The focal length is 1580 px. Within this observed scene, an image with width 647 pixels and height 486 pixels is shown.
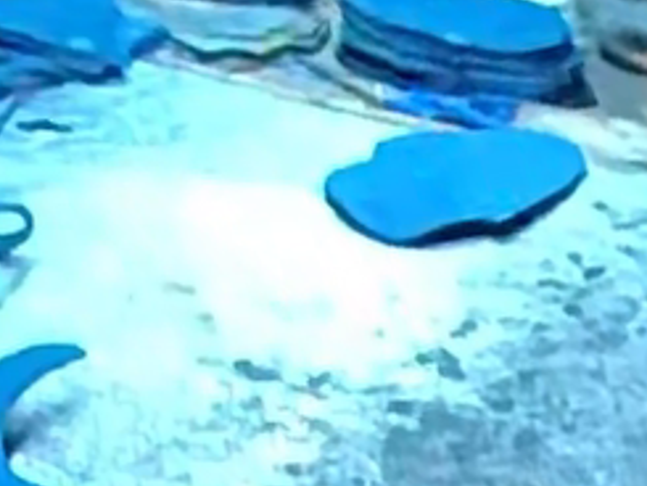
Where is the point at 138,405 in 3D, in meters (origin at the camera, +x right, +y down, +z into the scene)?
(-0.070, 0.062, 0.617)

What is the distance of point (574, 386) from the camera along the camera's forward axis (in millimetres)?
641

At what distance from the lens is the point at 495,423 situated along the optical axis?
2.030ft

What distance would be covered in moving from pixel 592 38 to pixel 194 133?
0.32 m

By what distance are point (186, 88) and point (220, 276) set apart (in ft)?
0.66

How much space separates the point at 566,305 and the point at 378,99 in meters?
0.25

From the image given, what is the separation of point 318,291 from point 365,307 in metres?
0.02

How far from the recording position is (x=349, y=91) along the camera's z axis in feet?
3.00

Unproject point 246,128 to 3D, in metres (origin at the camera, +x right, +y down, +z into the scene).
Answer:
(-0.040, -0.060, 0.832)

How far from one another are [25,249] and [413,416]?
0.641 feet

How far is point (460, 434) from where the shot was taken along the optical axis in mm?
611

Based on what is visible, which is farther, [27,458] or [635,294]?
[635,294]

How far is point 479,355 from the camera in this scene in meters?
0.66

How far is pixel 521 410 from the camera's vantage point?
0.63m

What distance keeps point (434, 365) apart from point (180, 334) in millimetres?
106

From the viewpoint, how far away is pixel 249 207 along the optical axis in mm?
758

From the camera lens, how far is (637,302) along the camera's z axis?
693 mm

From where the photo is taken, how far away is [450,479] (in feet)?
1.93

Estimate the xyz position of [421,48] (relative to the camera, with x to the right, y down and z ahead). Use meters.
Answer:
(0.058, -0.116, 0.941)
